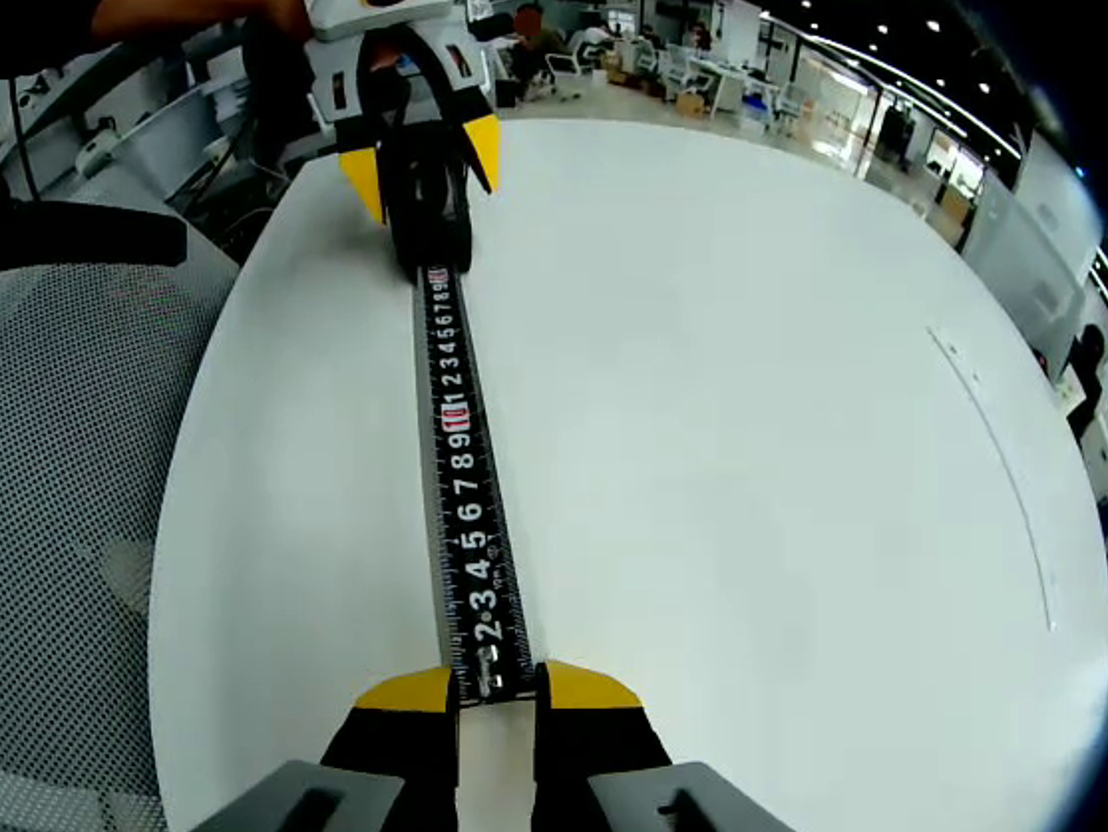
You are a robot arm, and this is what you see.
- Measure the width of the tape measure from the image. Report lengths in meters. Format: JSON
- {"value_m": 0.023}
